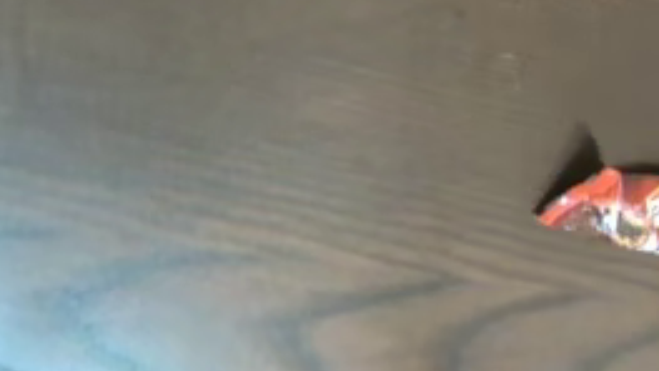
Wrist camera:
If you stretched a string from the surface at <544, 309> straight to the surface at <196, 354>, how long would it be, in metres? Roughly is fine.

Estimated: 0.20 metres.

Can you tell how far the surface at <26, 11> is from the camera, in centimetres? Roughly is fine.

37 centimetres from the camera.

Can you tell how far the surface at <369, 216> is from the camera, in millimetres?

Around 441 millimetres.

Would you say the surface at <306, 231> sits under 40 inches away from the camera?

Yes

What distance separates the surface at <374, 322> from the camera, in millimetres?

I'd say 449 millimetres.

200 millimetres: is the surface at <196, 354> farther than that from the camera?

Yes

